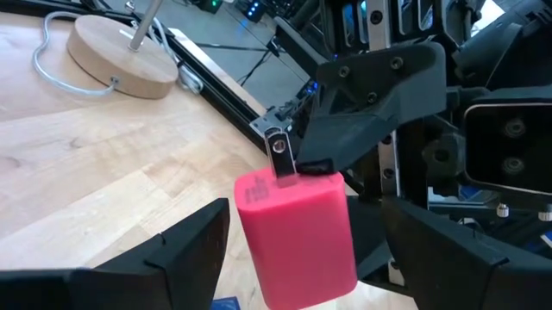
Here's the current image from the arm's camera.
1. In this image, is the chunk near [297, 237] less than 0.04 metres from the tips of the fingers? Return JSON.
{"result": true}
